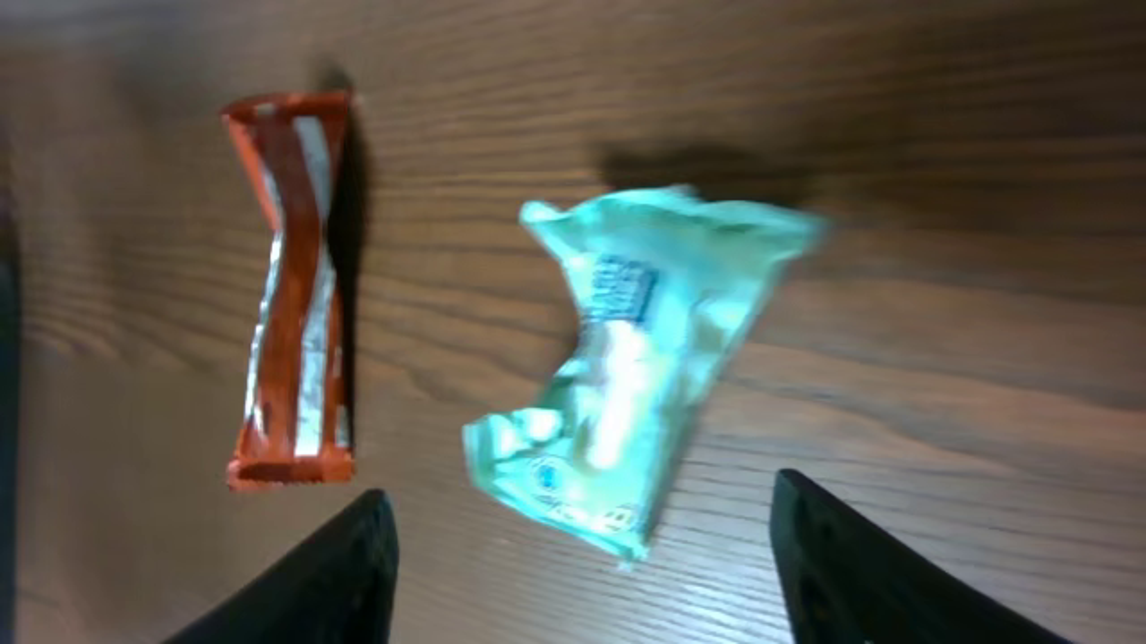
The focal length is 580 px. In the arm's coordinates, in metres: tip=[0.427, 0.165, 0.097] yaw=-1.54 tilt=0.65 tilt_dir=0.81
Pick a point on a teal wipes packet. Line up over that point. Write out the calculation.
Teal wipes packet: at (674, 258)
Going straight down, the gripper lands at: (723, 433)
Gap right in the picture ~ -0.002 m
Gap up in the picture ~ 0.052 m
Picture right, in the arm's axes = (cos(yaw), sin(yaw)) = (cos(-1.54), sin(-1.54)) = (0.031, -1.000)
Picture up, in the arm's axes = (-sin(yaw), cos(yaw)) = (1.000, 0.031)
Move = gap right * picture right + gap up * picture up = -0.002 * (0.031, -1.000) + 0.052 * (1.000, 0.031) = (0.052, 0.004) m
Goal = tip + move = (0.427, 0.165) + (0.052, 0.004) = (0.479, 0.169) m
Distance to move = sqrt(0.052**2 + 0.004**2) = 0.052 m
Lined up before moving (within 0.02 m)? 0.052 >= 0.02, so no
